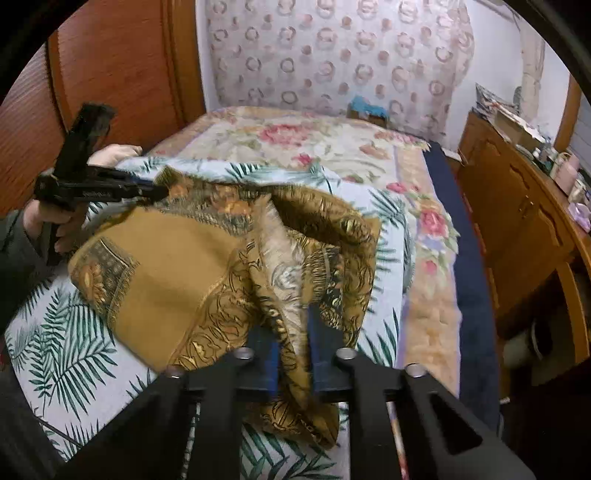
Q: Say how much deeper the spot at <211, 114> sits than the spot at <100, 243>.
1. 2071 mm 2. 1087 mm 3. 3945 mm 4. 571 mm
A: 2
Q: Along the viewing direction, how far away is the spot at <358, 370>?
1. 34 mm 2. 161 mm 3. 73 mm
A: 3
Q: How far is the spot at <204, 94> to the spot at <321, 156>?
1. 3719 mm 2. 16267 mm 3. 1779 mm 4. 7778 mm
A: 3
Q: Along the viewing direction, how far away is the spot at <321, 156>?
1. 1936 mm 2. 931 mm 3. 447 mm 4. 4029 mm
A: 2
Q: Does the camera see the spot at <204, 94> from a shorter distance than the spot at <439, 367>?
1. No 2. Yes
A: 1
